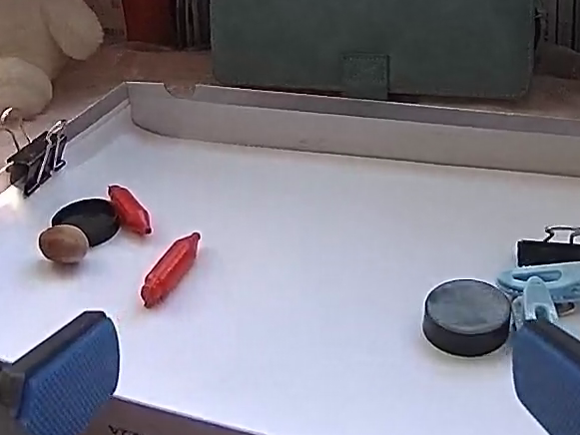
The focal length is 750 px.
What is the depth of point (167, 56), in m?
0.560
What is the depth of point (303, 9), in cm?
47.9
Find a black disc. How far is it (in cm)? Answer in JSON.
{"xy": [95, 217], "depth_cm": 34.9}
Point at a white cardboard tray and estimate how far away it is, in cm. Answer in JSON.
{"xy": [284, 375], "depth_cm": 26.4}
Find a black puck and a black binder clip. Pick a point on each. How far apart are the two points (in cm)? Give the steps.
Black puck: pixel (467, 312), depth: about 27.2 cm
Black binder clip: pixel (544, 249), depth: about 29.8 cm
Gap across the image: about 4.2 cm
Depth gap = 29.8 - 27.2 = 2.6 cm
Distance = sqrt(gap across the image^2 + depth gap^2) = sqrt(4.2^2 + 2.6^2) = 4.9 cm
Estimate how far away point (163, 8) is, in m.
0.577
